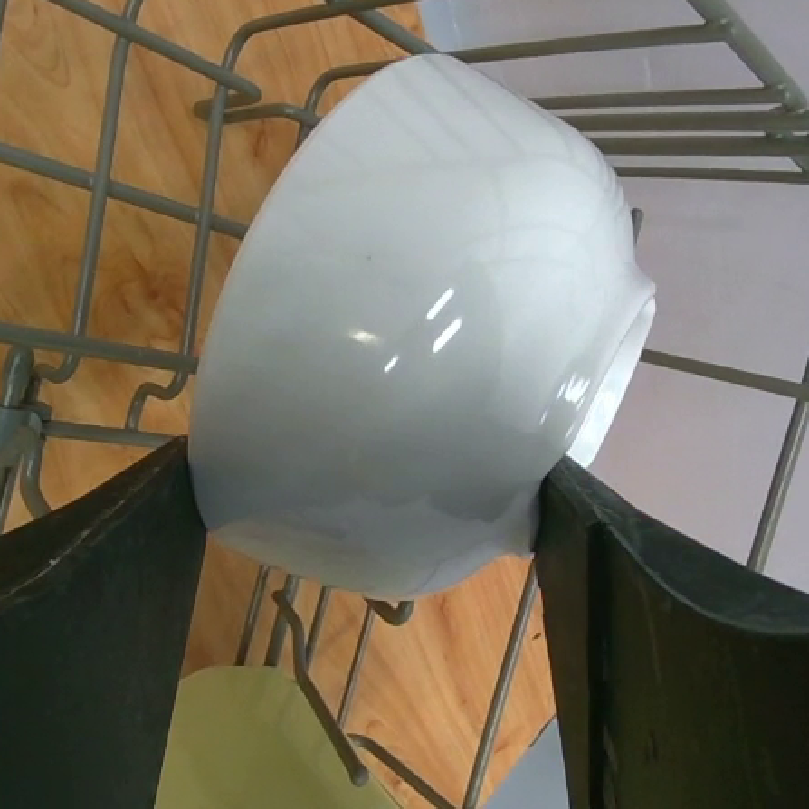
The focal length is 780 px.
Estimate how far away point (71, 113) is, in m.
0.22
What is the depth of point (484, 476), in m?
0.12
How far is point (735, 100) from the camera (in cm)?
17.1
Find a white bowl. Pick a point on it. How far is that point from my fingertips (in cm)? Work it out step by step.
Where the fingertips would meet: pixel (368, 464), depth ≈ 14.9 cm
White bowl: pixel (431, 321), depth ≈ 11.3 cm
Forward = object depth - fingertip depth = 11.3 - 14.9 = -3.6 cm
Right of the fingertips ≈ 1.1 cm
Down from the fingertips ≈ -2.5 cm
Straight-line distance = √(forward² + right² + down²) = √((-3.6)² + 1.1² + (-2.5)²) = 4.5 cm
